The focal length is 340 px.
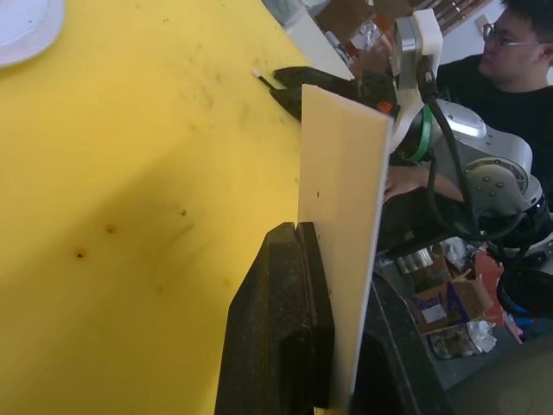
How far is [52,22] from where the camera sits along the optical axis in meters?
0.135

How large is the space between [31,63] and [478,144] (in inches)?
11.40

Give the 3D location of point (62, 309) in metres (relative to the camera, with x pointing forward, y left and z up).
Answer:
(0.105, 0.066, -0.032)

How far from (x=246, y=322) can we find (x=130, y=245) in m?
0.088

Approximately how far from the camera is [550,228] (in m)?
0.290

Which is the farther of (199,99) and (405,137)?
(405,137)

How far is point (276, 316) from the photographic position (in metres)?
0.059

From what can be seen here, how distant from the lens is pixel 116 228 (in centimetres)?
13.1

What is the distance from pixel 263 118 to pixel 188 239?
132 millimetres

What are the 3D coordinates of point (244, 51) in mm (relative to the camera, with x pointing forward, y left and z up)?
(287, 26, 130)

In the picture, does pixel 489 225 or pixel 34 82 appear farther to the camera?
pixel 489 225

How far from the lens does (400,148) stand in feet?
0.948

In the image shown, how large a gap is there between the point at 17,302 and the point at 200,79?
16.7 centimetres

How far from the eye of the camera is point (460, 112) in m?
0.272

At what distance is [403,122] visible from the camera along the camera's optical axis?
262mm

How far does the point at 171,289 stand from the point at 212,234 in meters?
0.038

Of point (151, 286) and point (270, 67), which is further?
point (270, 67)

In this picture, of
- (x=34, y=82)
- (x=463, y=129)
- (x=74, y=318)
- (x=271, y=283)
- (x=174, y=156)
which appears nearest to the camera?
(x=271, y=283)

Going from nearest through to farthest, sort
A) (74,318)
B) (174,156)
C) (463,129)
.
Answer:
(74,318) < (174,156) < (463,129)

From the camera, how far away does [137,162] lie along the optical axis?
0.154 metres

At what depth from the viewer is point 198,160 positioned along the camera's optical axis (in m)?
0.184

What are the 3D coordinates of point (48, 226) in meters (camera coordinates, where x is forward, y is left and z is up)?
(0.115, 0.077, -0.007)

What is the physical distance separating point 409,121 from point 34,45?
0.238 m
